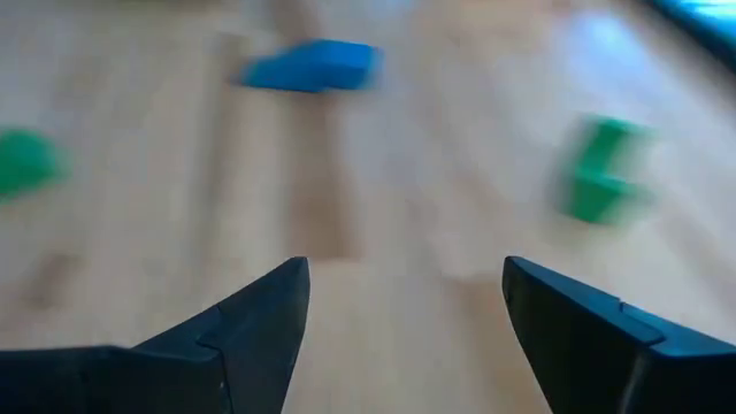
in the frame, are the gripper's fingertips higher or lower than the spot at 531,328 Higher.
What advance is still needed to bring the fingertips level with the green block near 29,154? ~10.9 cm.
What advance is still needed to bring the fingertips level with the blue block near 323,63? ~18.5 cm.
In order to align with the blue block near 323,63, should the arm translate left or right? Left.
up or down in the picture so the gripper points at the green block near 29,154 Up.
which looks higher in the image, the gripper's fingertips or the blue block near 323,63 The blue block near 323,63.
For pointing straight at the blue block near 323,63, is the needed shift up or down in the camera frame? Up.
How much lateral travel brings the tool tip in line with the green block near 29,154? Left: 20.5 cm.
